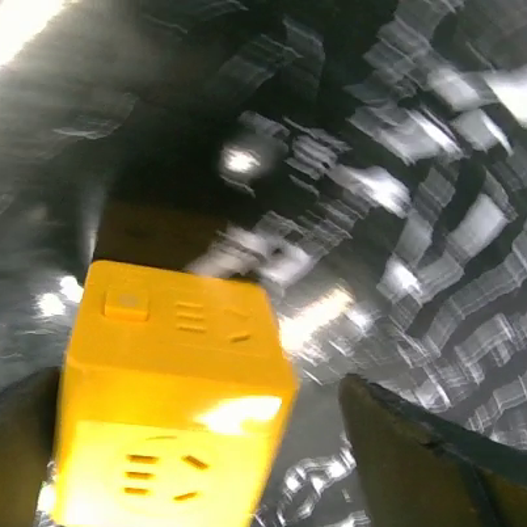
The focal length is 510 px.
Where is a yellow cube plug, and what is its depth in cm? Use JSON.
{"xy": [177, 392], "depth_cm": 11.8}
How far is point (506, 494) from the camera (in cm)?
7.0
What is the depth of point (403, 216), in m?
0.168
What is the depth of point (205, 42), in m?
0.136
